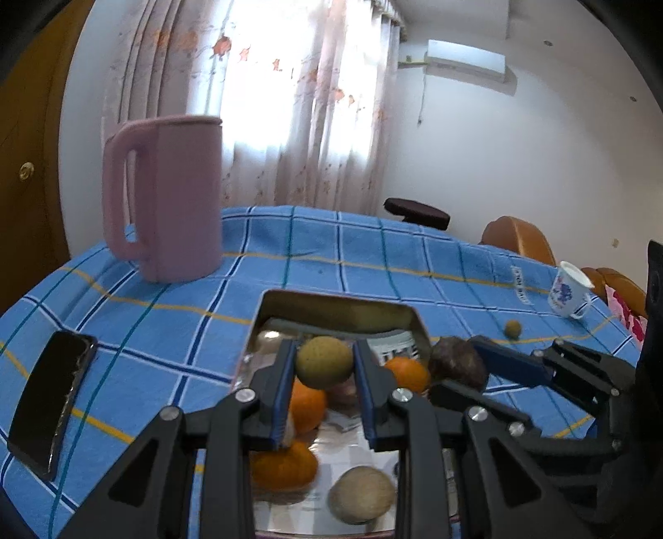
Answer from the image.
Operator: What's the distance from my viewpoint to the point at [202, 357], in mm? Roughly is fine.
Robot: 197 mm
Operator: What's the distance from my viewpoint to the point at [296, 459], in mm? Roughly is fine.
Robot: 112 mm
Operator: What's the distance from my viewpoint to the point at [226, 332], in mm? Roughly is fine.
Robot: 230 mm
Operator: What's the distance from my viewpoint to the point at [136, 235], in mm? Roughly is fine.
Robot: 255 mm
